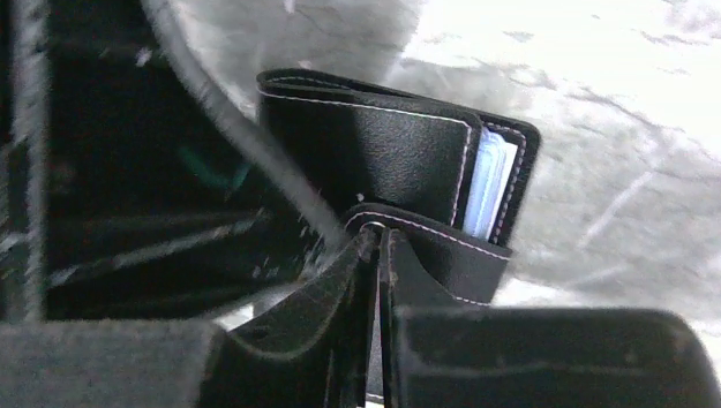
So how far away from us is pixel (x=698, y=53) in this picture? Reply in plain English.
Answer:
Measured from the camera, pixel (x=698, y=53) is 11.7 centimeters away.
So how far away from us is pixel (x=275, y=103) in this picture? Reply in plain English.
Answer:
Measured from the camera, pixel (x=275, y=103) is 14.5 centimeters away.
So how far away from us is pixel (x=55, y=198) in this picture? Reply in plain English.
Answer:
Measured from the camera, pixel (x=55, y=198) is 8.7 centimeters away.
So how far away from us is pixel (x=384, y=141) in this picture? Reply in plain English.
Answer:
Measured from the camera, pixel (x=384, y=141) is 14.0 centimeters away.
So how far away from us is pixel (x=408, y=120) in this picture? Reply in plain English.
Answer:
Measured from the camera, pixel (x=408, y=120) is 13.5 centimeters away.
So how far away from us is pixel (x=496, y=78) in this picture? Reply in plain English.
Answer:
Measured from the camera, pixel (x=496, y=78) is 13.7 centimeters away.
